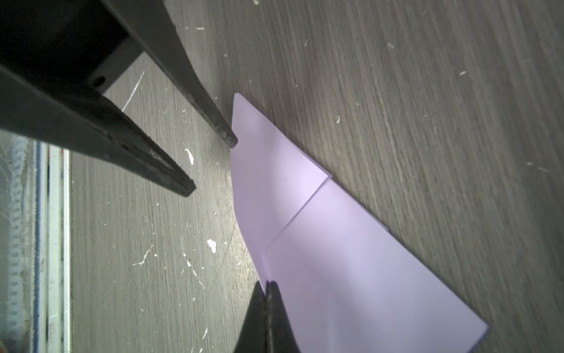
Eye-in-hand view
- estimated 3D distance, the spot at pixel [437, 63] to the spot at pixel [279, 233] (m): 0.14
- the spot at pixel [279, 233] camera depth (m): 0.14
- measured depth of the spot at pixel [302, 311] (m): 0.13
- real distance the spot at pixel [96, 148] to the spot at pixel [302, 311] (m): 0.14
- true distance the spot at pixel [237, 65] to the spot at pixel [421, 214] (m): 0.17
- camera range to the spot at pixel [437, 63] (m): 0.12
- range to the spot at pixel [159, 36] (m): 0.07
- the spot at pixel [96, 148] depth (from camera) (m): 0.08
